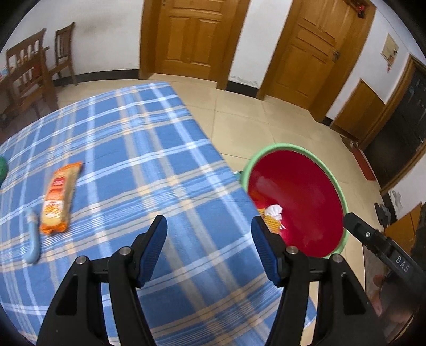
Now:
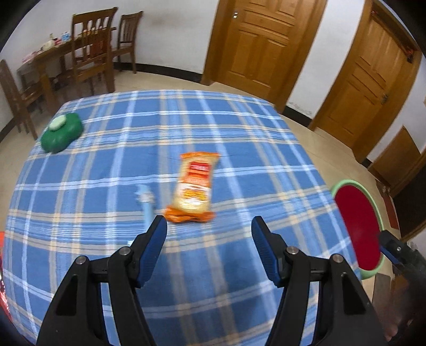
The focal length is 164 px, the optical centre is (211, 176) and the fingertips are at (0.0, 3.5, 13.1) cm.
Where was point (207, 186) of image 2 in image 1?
[60, 199]
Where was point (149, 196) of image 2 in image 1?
[31, 216]
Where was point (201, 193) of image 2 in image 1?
[56, 207]
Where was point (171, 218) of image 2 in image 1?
[45, 232]
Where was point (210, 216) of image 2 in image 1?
[62, 227]
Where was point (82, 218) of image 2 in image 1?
[2, 247]
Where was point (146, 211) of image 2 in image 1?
[30, 230]
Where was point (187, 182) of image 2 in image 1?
[48, 199]
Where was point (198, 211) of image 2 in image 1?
[53, 224]
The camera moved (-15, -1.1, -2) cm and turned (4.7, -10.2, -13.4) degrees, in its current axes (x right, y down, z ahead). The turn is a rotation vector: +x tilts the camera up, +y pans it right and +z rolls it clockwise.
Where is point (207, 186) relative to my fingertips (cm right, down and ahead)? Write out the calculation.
Same point in image 1: (60, 199)
Lens distortion: too large to triangulate
Depth by eye ≈ 17.7 cm
Right of the camera = (x - centre x) × depth / focal length = (207 - 211) × 17.7 / 164 = -0.4 cm
Down from the camera = (y - centre y) × depth / focal length = (186 - 176) × 17.7 / 164 = 1.1 cm
From the fingertips = (right, down, depth) - fingertips = (-0.4, 1.1, 17.7) - (0.0, 3.5, 13.1) = (-0.4, -2.4, 4.6) cm
Is that point where the fingertips would close? no
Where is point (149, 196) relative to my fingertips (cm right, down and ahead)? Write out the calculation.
Same point in image 1: (31, 216)
Lens distortion: too large to triangulate
Depth by eye ≈ 16.2 cm
Right of the camera ≈ -6.4 cm
Down from the camera ≈ 2.1 cm
From the fingertips = (right, down, depth) - fingertips = (-6.4, 2.1, 16.2) - (0.0, 3.5, 13.1) = (-6.4, -1.4, 3.1) cm
Is that point where the fingertips would close? no
